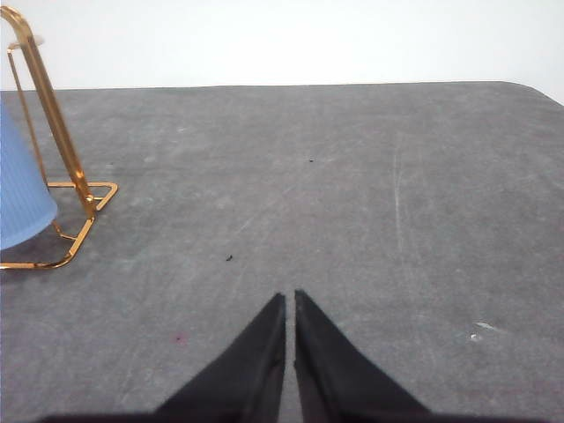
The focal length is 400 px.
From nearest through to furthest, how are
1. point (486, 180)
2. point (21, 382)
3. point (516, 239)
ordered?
point (21, 382)
point (516, 239)
point (486, 180)

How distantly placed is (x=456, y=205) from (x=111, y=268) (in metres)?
0.299

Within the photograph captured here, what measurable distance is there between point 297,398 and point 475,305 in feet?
0.448

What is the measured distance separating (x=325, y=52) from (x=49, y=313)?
0.550 m

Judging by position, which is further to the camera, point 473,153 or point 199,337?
point 473,153

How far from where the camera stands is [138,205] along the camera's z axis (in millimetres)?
375

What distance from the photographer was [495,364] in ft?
0.757

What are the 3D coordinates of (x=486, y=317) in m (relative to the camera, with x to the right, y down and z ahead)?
(0.127, 0.069, 0.259)

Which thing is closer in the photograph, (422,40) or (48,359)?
(48,359)

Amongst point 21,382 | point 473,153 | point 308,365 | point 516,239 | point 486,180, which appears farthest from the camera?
point 473,153

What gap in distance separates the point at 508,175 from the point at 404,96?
25.9cm

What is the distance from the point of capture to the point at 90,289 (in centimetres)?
28.5

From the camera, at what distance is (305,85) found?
26.77 inches

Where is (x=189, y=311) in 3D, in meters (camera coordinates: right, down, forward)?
(-0.067, 0.068, 0.267)

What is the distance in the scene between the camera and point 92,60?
2.168 feet

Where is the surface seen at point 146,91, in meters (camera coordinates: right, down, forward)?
(-0.237, -0.198, 0.664)

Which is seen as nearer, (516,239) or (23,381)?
(23,381)

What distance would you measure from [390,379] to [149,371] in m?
0.193

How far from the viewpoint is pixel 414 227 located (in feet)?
1.117

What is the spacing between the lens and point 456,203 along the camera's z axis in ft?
1.217

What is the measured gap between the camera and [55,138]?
31.0 cm

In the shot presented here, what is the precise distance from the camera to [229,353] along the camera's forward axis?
8.7 centimetres

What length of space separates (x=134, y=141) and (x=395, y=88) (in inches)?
16.28
